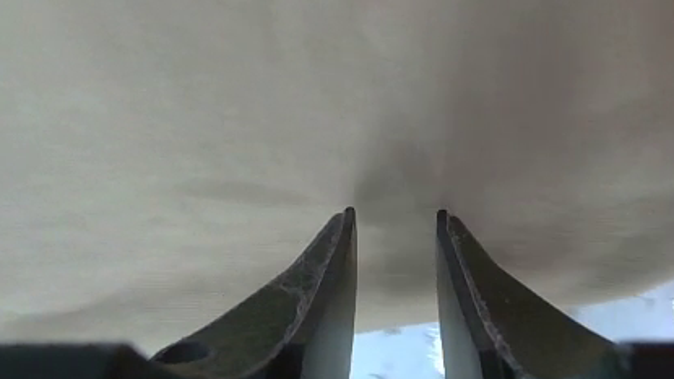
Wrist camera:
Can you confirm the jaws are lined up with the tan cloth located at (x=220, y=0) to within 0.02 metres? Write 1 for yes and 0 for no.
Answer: 0
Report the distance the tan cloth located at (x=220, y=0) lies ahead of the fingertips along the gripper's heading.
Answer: roughly 0.038 metres
